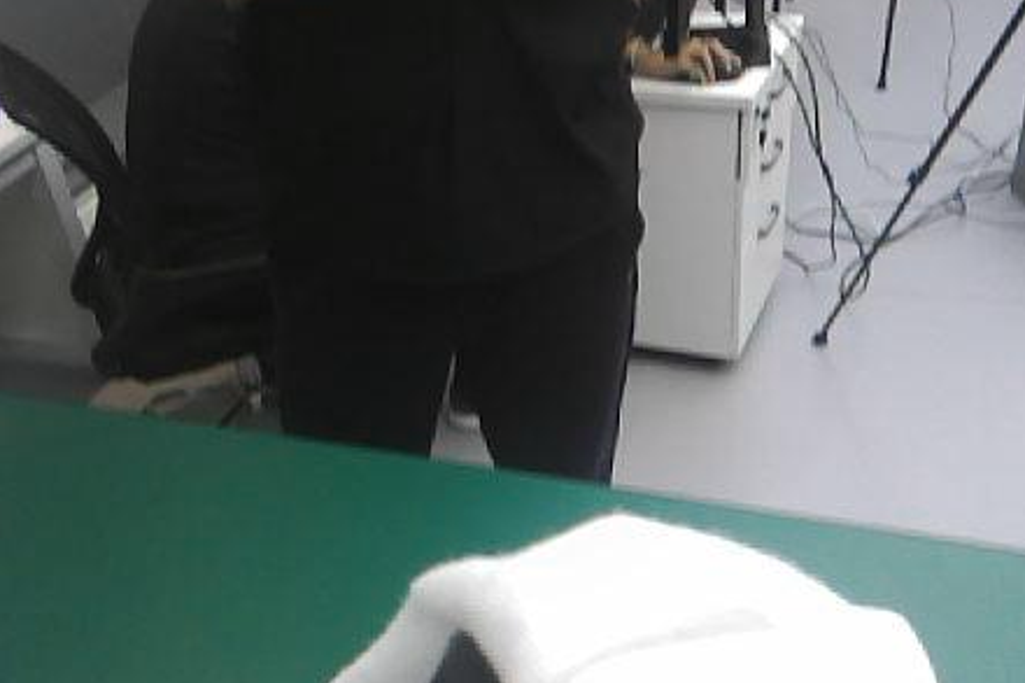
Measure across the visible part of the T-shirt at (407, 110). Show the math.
Actual span ≈ 34.4 cm
Edges: (259, 129), (626, 84)
Span in the image = √((626 − 259)² + (129 − 84)²) = 370 px
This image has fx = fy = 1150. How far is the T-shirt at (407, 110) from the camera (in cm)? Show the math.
Depth = focal length × actual span ÷ span in the image = 1150 × 34.4 ÷ 370 = 106.9 cm
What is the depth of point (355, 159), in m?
1.05
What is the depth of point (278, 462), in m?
0.95
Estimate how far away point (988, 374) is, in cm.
224.4
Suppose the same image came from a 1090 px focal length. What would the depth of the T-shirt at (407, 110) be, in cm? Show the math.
Depth = focal length × actual span ÷ span in the image = 1090 × 34.4 ÷ 370 = 101.3 cm
